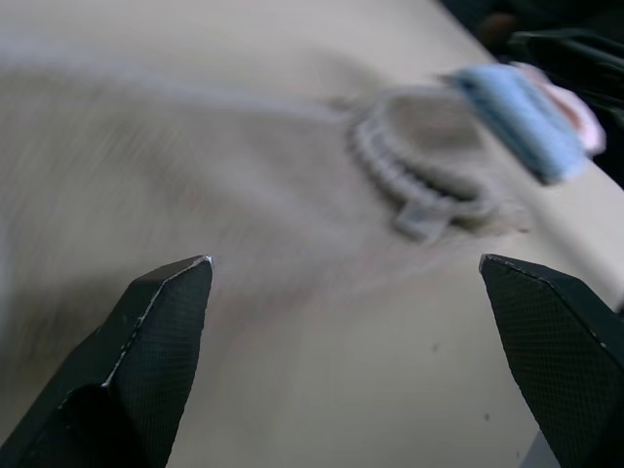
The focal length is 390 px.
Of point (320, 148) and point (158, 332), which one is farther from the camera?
point (320, 148)

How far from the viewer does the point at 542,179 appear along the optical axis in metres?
0.405

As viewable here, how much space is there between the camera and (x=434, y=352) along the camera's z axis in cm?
15.5

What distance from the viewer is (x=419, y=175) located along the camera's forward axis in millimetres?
204

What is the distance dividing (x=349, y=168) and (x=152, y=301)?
14.7cm

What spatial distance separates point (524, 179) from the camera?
1.266ft

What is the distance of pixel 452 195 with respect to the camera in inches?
7.89

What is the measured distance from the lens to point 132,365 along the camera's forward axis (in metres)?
0.060

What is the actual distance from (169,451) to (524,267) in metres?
0.083

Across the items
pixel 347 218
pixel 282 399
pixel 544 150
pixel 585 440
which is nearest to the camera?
pixel 585 440

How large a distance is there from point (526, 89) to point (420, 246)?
15.53 inches

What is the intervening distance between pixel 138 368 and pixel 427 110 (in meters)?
0.214

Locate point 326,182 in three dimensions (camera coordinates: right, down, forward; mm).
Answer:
(7, -25, 181)

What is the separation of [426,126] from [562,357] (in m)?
0.179

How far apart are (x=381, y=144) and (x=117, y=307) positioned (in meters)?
0.173

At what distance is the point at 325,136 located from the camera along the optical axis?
20.5 cm

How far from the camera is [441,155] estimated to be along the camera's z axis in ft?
0.702

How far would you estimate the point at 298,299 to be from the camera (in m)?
0.138

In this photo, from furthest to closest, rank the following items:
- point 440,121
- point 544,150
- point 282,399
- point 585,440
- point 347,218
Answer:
point 544,150 → point 440,121 → point 347,218 → point 282,399 → point 585,440

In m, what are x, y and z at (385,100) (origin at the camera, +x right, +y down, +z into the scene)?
(0.043, -0.080, 0.227)

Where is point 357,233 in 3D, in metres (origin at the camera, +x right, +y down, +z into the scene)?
(0.020, -0.001, 0.168)

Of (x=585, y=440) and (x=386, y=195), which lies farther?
(x=386, y=195)
